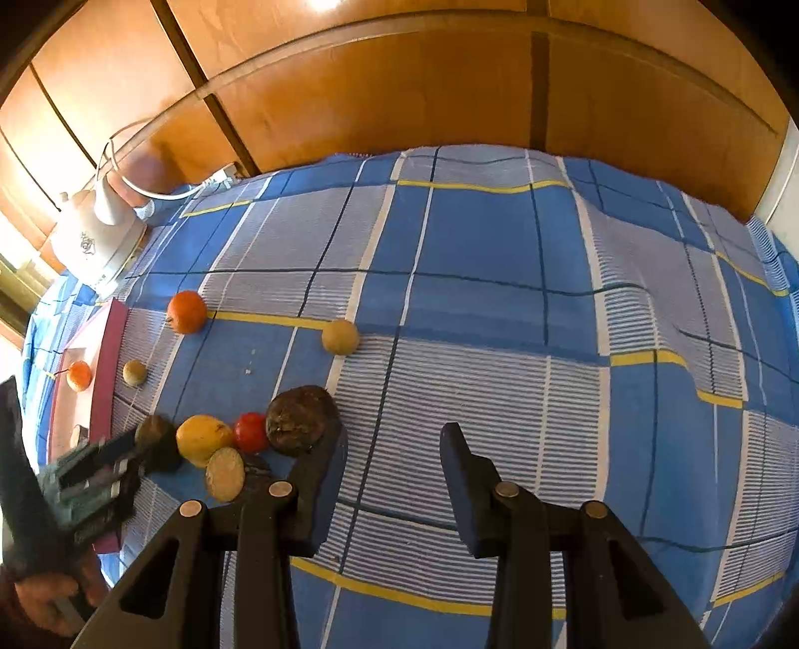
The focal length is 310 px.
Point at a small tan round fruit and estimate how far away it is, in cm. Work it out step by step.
Position in the image: (339, 334)
Endpoints: (321, 337), (359, 337)
Size in pixels = 359 - 321 = 38 px
Physical size ≈ 2.4 cm
Depth = focal length * physical size / size in pixels = 310 * 2.4 / 38 = 19.6 cm
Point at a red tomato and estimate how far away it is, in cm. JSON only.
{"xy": [250, 427], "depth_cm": 16.8}
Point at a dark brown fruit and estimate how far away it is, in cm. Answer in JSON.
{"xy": [300, 413], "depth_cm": 16.2}
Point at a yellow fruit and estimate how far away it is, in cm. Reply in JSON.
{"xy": [200, 436], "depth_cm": 16.6}
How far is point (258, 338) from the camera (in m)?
0.22
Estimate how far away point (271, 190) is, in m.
0.31
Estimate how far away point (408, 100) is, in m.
0.25
